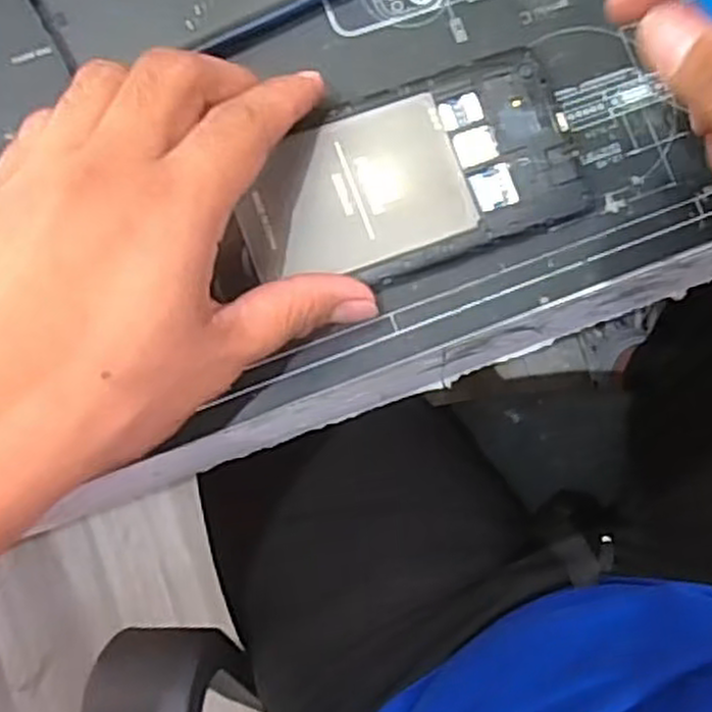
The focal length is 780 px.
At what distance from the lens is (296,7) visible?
0.32 m

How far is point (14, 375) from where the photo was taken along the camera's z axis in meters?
0.23

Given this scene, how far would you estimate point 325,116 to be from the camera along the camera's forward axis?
0.31 meters

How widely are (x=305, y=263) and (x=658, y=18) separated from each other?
0.15 meters

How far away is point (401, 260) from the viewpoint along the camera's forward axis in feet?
0.98

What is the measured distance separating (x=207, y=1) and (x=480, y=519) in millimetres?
364

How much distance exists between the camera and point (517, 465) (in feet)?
2.02

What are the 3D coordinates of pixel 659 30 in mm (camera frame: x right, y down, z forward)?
(93, -99, 223)

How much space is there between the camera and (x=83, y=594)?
1129 mm

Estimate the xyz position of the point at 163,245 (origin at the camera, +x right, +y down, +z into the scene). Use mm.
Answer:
(-49, -30, 237)

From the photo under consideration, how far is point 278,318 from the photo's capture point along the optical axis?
273 millimetres

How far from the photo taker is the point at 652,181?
296mm

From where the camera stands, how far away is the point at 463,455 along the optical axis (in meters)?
0.59

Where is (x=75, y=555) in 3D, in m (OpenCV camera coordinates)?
(-0.344, 0.265, 1.138)

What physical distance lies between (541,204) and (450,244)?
1.50 inches
